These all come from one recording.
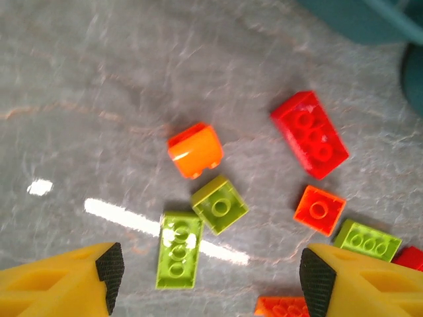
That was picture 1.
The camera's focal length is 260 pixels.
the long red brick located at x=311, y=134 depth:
20.0 centimeters
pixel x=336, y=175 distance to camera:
23.6 centimeters
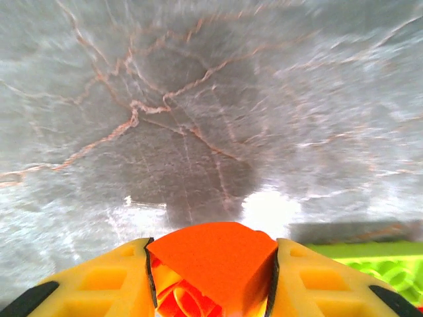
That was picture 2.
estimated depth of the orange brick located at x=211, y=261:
8.0 centimeters
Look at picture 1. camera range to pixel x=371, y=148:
23.7 centimeters
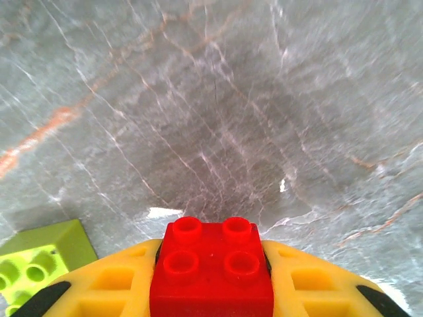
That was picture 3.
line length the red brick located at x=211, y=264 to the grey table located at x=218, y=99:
5.7 centimeters
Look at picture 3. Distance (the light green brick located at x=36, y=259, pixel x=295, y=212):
10.4 centimeters
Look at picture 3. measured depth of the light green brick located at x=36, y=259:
9.7 centimeters
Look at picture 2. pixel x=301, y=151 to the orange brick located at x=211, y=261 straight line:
5.7 centimeters
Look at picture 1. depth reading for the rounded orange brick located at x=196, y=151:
17.3 centimeters
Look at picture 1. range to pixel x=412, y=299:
5.7 centimeters
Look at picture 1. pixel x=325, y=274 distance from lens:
7.6 centimeters
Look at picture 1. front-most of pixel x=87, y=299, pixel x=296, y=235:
Pixel x=87, y=299
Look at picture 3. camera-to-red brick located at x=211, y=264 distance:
7.6 centimeters
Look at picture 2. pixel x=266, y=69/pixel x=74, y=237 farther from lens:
Pixel x=74, y=237
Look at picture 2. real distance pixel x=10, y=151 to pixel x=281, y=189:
10.9 centimeters
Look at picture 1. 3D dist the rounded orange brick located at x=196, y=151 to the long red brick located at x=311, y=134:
9.2 centimeters
